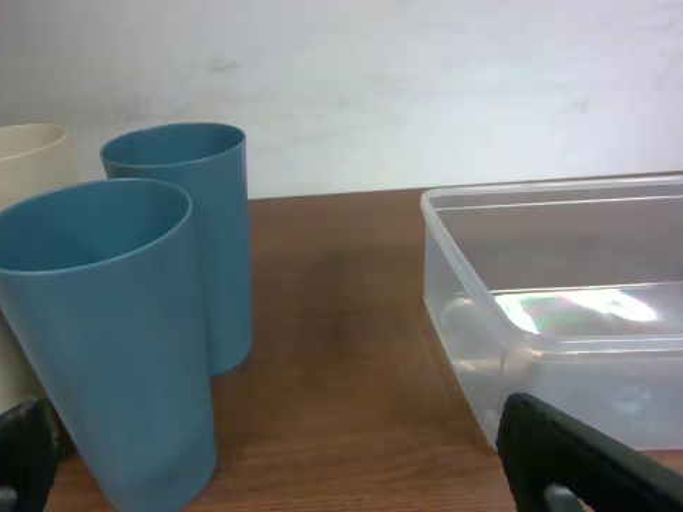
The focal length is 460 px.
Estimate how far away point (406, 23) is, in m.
0.54
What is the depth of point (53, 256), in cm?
24.3
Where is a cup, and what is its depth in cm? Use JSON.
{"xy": [125, 226], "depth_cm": 25.5}
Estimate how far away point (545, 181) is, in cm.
64.3
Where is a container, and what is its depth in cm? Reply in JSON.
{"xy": [581, 269], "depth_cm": 39.4}
